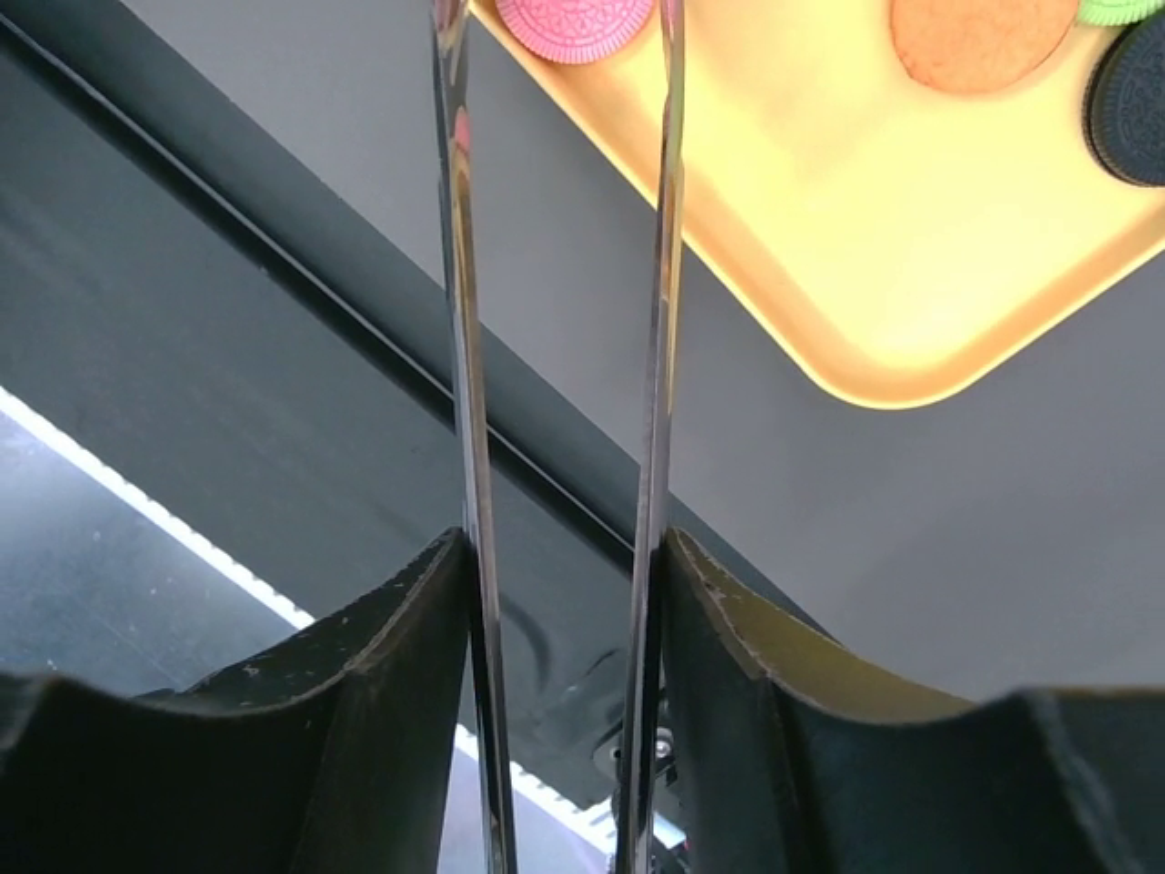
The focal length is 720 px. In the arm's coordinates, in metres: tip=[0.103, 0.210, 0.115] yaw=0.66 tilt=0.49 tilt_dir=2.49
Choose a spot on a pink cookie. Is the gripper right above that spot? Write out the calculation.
Pink cookie: pixel (565, 31)
Spot straight below the gripper: (612, 377)
Error right in the image ≈ -0.013 m
Error up in the image ≈ 0.104 m
Image right, in the arm's axes = (cos(yaw), sin(yaw)) = (cos(0.66), sin(0.66)) = (0.790, 0.613)
Image up, in the arm's axes = (-sin(yaw), cos(yaw)) = (-0.613, 0.790)
Move = error right × image right + error up × image up = -0.013 × (0.790, 0.613) + 0.104 × (-0.613, 0.790) = (-0.074, 0.074) m
Goal = tip + move = (0.103, 0.210) + (-0.074, 0.074) = (0.029, 0.284) m
Distance to move = √((-0.074)² + 0.074²) = 0.105 m
Lined up (within 0.02 m)? 0.105 ≥ 0.02, so no
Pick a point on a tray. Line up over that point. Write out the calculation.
Tray: pixel (907, 228)
Spot straight below the gripper: (612, 377)
Error right in the image ≈ 0.088 m
Error up in the image ≈ 0.053 m
Image right, in the arm's axes = (cos(yaw), sin(yaw)) = (cos(0.66), sin(0.66)) = (0.790, 0.613)
Image up, in the arm's axes = (-sin(yaw), cos(yaw)) = (-0.613, 0.790)
Move = error right × image right + error up × image up = 0.088 × (0.790, 0.613) + 0.053 × (-0.613, 0.790) = (0.037, 0.096) m
Goal = tip + move = (0.103, 0.210) + (0.037, 0.096) = (0.140, 0.306) m
Distance to move = √(0.037² + 0.096²) = 0.103 m
Lined up already (within 0.02 m)? 0.103 ≥ 0.02, so no
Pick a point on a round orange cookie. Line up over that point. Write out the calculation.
Round orange cookie: pixel (965, 46)
Spot straight below the gripper: (612, 377)
Error right in the image ≈ 0.091 m
Error up in the image ≈ 0.100 m
Image right, in the arm's axes = (cos(yaw), sin(yaw)) = (cos(0.66), sin(0.66)) = (0.790, 0.613)
Image up, in the arm's axes = (-sin(yaw), cos(yaw)) = (-0.613, 0.790)
Move = error right × image right + error up × image up = 0.091 × (0.790, 0.613) + 0.100 × (-0.613, 0.790) = (0.011, 0.135) m
Goal = tip + move = (0.103, 0.210) + (0.011, 0.135) = (0.114, 0.345) m
Distance to move = √(0.011² + 0.135²) = 0.135 m
Lined up already (within 0.02 m)? 0.135 ≥ 0.02, so no
